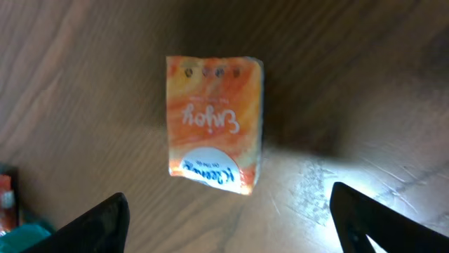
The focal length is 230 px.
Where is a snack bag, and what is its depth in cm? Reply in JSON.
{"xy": [214, 85], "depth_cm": 12.0}
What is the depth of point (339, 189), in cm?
8.8
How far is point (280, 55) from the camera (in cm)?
13.4
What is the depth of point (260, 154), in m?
0.132
